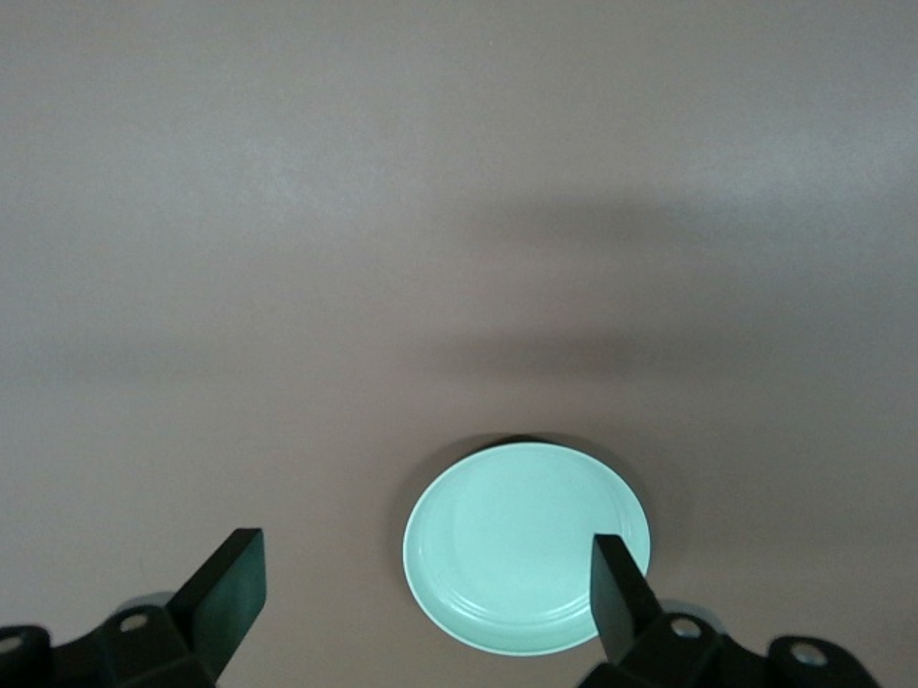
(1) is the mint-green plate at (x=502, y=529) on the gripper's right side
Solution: yes
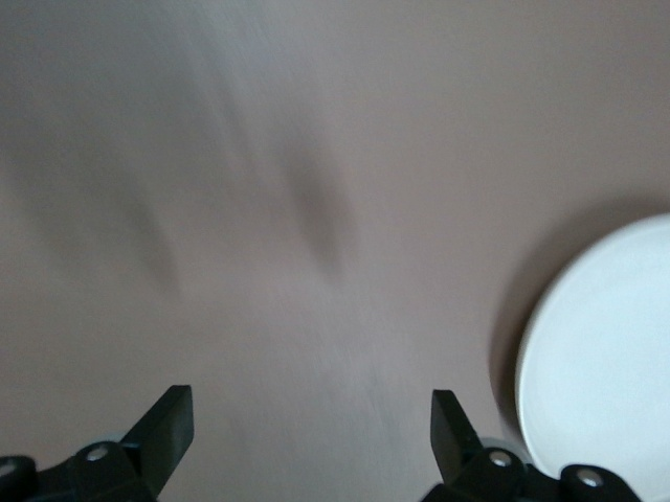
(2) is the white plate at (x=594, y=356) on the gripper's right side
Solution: yes
